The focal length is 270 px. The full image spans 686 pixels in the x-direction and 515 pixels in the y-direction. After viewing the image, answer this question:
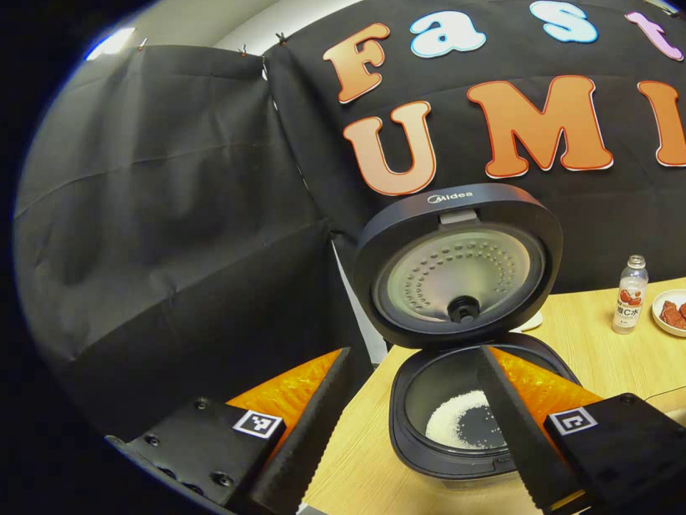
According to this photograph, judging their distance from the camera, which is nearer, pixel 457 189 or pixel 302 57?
pixel 457 189

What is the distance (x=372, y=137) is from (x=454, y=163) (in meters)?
0.329

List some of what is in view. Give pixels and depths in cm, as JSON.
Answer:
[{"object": "rice cooker", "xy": [459, 435], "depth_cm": 25.4}]

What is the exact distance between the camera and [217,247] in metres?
0.721

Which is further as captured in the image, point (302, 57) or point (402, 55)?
point (302, 57)

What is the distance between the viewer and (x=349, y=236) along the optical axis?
3.739ft

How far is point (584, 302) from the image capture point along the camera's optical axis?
0.463 metres

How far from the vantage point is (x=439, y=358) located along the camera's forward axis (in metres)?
0.335

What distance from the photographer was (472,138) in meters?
0.607

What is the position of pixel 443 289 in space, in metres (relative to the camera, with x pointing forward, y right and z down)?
(0.296, 0.117, 0.044)

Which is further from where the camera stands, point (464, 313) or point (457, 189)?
point (464, 313)

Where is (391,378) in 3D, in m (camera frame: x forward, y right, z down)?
(0.543, 0.094, 0.313)

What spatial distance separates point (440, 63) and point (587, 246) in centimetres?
74.8

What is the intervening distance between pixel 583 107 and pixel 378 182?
721 mm

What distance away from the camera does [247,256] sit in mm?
803

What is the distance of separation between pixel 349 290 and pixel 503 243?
1.043m

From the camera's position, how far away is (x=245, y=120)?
2.896 feet

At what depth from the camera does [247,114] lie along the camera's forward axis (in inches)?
35.11
